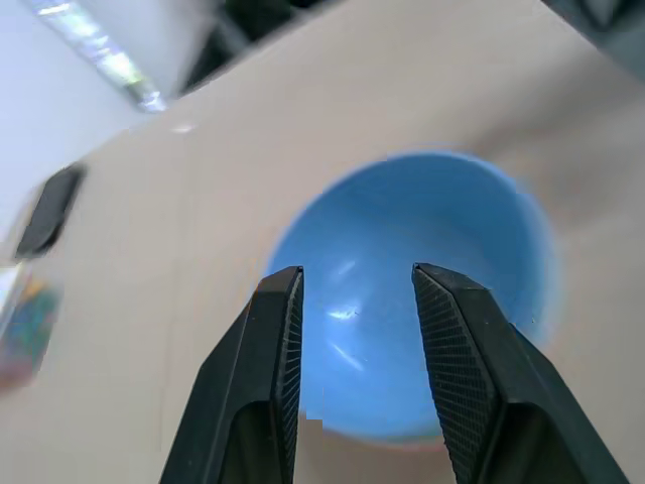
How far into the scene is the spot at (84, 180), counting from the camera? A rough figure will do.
approximately 64 cm
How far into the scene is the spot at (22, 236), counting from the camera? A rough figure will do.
approximately 63 cm
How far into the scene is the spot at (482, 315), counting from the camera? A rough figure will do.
approximately 7 cm
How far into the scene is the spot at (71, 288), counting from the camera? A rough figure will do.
approximately 47 cm
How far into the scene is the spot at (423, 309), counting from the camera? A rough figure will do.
approximately 9 cm
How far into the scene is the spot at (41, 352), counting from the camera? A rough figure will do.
approximately 43 cm
